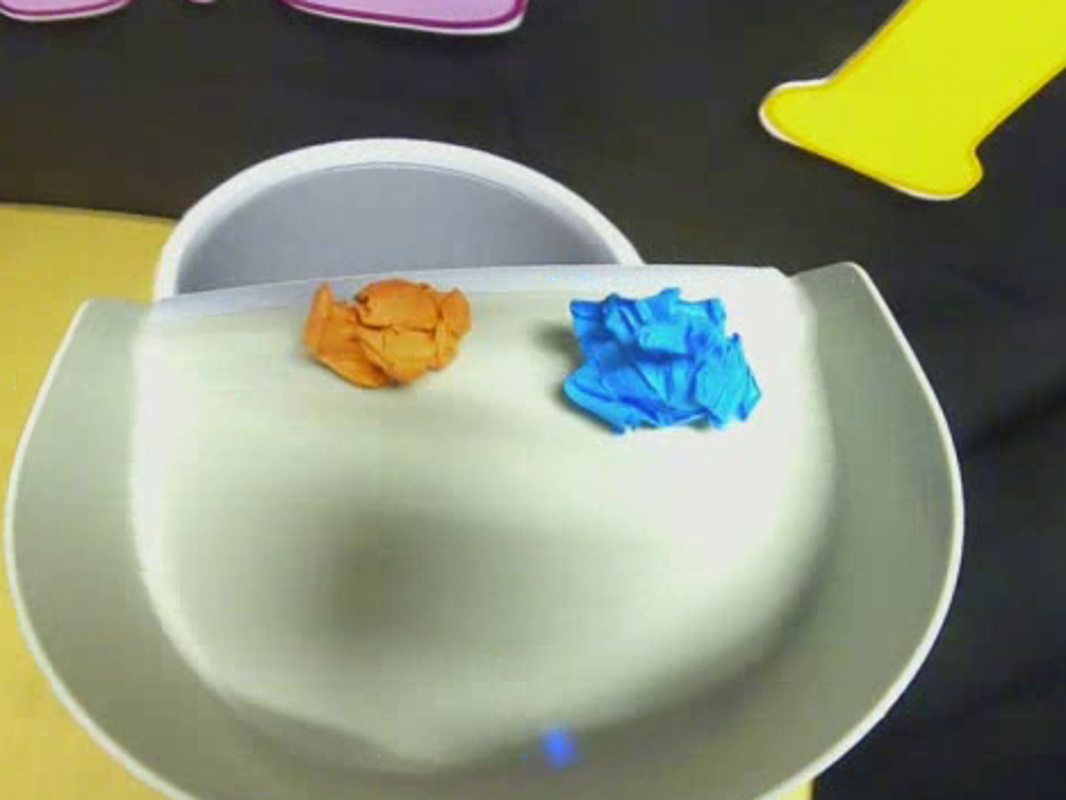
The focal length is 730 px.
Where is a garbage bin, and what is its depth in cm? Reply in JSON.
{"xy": [376, 208], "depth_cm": 38.2}
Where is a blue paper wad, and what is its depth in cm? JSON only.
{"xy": [657, 358], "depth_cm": 17.1}
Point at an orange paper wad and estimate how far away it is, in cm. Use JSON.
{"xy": [392, 329], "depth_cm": 17.8}
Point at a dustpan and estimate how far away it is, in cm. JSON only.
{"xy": [490, 550], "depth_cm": 17.0}
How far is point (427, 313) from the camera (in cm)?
17.9
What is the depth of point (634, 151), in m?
0.416
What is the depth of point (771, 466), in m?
0.171
